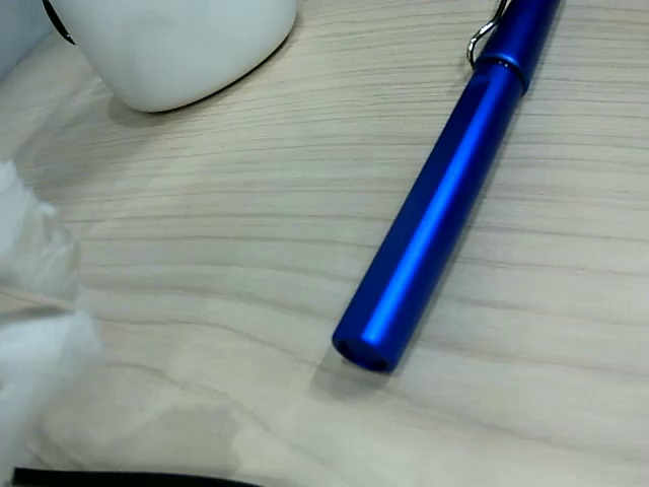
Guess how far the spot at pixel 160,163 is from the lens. About 16 cm.
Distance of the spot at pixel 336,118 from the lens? About 14 cm.
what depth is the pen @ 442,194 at About 10 cm.
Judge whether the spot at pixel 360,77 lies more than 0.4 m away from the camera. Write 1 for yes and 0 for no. 0
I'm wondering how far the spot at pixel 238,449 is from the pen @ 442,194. About 5 cm.
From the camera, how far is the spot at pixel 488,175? About 11 cm.
